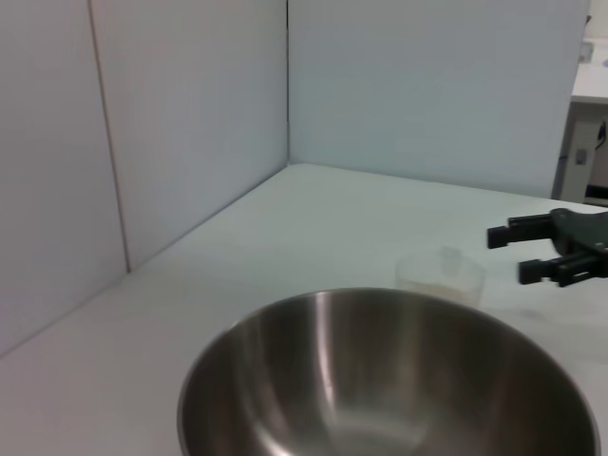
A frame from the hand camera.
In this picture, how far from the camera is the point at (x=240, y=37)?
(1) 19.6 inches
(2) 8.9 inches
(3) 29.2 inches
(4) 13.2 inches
3
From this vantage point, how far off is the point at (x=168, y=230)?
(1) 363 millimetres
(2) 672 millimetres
2
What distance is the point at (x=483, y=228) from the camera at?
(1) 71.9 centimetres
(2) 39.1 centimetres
1
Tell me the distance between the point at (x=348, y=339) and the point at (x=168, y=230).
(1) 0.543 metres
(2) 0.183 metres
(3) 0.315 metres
3
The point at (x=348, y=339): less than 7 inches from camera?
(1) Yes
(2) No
2
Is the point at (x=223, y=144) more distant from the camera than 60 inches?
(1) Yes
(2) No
2
